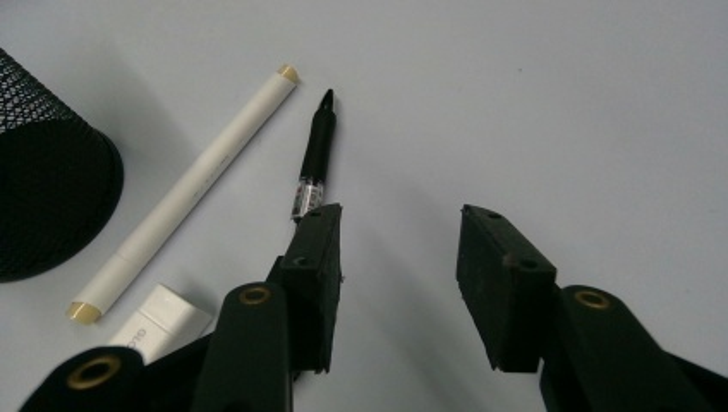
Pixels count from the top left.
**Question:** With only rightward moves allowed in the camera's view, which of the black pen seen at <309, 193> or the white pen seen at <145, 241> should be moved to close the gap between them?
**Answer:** the white pen

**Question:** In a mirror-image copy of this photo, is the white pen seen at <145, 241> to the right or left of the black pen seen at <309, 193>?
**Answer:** right

